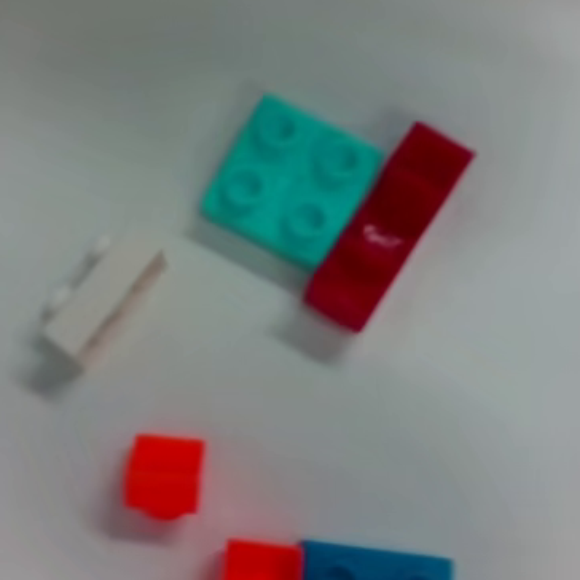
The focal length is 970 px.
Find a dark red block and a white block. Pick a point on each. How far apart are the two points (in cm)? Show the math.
Dark red block: pixel (423, 171), depth ≈ 21.7 cm
White block: pixel (82, 322), depth ≈ 20.9 cm
Difference across the image ≈ 8.3 cm
Depth difference = 21.7 − 20.9 = 0.8 cm
Straight-line distance = √(difference across the image² + depth difference²) = √(8.3² + 0.8²) = 8.3 cm
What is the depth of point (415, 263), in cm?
22.4
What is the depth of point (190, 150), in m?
0.232
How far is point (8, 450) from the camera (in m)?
0.218
